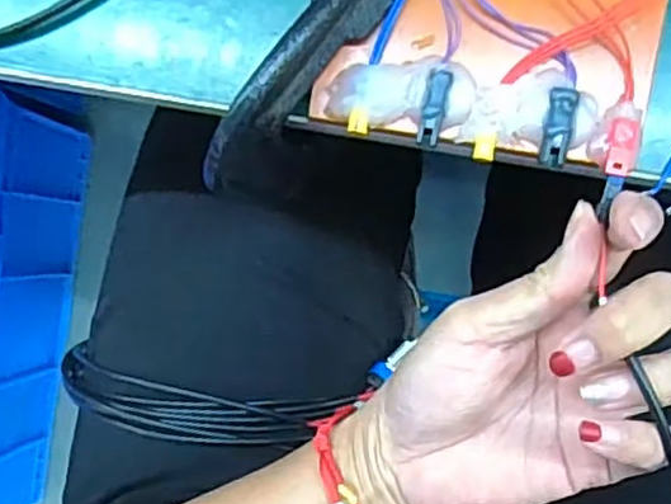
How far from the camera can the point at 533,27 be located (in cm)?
28.0

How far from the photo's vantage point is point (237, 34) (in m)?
0.306

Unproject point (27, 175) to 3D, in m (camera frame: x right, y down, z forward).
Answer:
(-0.337, -0.082, 0.909)

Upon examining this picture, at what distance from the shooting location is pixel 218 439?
0.425 metres

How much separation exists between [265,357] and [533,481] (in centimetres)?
18.4

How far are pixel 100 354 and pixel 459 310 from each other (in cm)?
24.9

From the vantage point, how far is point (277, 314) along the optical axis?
1.425 ft

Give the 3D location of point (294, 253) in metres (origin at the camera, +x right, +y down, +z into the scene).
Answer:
(-0.021, 0.001, 0.433)

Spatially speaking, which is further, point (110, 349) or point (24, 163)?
point (24, 163)

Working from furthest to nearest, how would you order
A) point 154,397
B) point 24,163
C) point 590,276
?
point 24,163
point 154,397
point 590,276

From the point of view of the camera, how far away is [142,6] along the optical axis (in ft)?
1.028

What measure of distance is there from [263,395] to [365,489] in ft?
0.449

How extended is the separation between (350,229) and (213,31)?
0.167 meters

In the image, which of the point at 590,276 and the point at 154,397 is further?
the point at 154,397

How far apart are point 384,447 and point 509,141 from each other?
0.126 m

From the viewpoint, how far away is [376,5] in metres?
0.284

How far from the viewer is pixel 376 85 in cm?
28.4

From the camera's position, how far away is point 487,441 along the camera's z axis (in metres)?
0.297

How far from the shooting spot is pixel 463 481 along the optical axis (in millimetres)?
295

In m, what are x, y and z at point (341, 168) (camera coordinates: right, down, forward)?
(0.005, -0.044, 0.429)

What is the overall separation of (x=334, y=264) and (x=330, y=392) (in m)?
0.072

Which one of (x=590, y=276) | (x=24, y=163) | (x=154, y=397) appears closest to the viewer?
(x=590, y=276)
